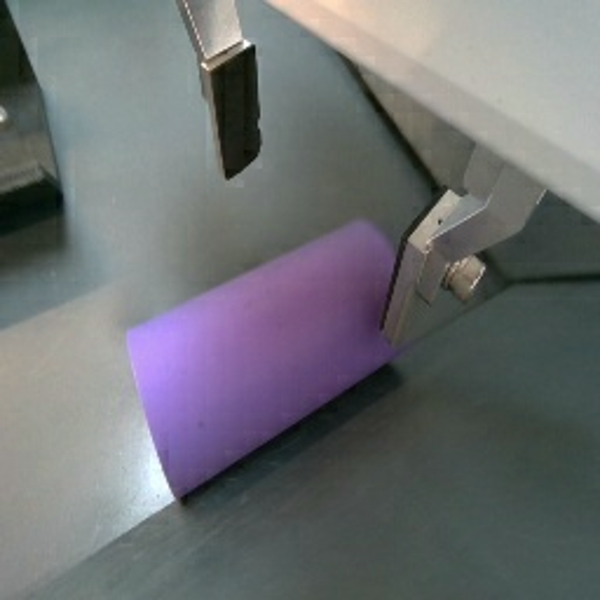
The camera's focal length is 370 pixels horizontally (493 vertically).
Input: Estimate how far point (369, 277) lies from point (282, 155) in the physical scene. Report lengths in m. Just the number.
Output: 0.118
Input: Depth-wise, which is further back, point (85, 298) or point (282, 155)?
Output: point (282, 155)
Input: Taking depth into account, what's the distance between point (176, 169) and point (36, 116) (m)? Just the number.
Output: 0.086
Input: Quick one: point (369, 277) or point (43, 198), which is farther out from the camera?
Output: point (43, 198)
